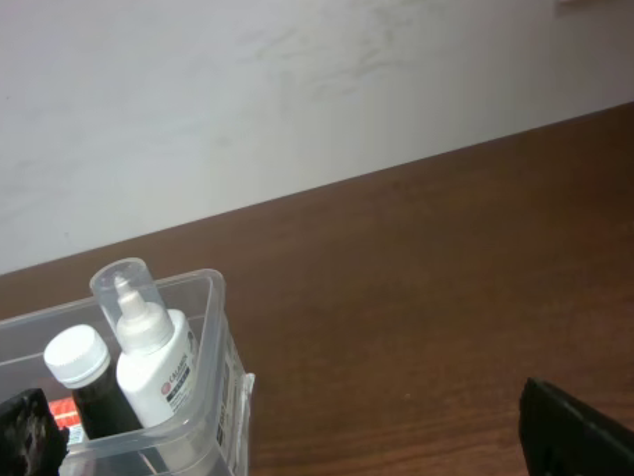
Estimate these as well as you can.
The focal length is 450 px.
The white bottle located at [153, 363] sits twenty-four centimetres from the camera.
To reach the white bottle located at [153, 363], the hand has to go left.
